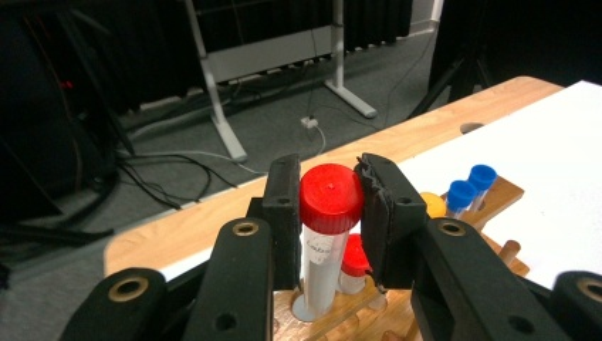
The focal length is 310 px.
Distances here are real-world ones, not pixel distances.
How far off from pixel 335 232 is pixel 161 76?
207.9cm

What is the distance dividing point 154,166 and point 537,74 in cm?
169.4

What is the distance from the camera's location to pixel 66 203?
51.32 inches

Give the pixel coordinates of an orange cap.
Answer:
(433, 205)

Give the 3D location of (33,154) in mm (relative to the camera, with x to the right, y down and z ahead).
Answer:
(-945, -58, 1082)

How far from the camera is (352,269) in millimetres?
158

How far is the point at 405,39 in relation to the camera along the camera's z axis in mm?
2561

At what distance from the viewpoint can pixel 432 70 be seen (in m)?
1.50

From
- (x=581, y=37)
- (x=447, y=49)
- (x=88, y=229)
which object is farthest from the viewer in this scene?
(x=447, y=49)

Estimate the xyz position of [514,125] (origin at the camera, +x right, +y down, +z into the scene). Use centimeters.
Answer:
(32.5, -6.7, 46.1)

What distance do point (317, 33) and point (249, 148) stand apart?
2.445ft

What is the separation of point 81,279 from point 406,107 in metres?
1.66

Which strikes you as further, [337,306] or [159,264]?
[159,264]

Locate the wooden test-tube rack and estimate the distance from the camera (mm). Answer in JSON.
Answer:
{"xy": [497, 206], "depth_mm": 235}

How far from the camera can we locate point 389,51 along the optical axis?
2369 millimetres

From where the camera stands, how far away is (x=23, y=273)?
1079mm

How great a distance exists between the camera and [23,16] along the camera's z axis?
36.44 inches

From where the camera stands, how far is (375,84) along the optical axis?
6.425ft

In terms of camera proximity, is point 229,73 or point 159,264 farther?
point 229,73
